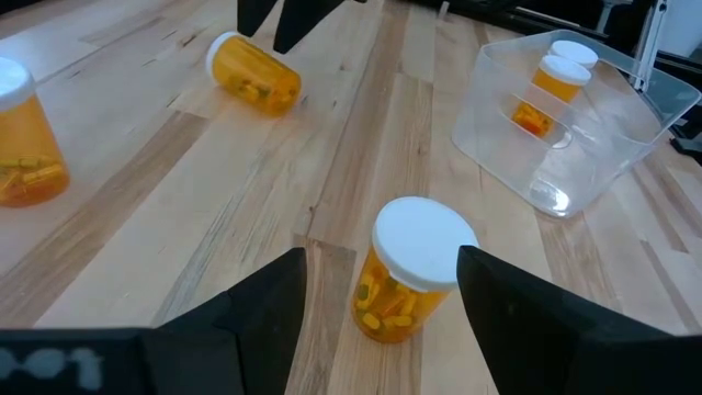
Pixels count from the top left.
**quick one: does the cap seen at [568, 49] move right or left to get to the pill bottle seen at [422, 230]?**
Left

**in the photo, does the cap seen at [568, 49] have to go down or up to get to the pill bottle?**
Down

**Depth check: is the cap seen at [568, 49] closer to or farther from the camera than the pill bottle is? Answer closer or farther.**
Farther

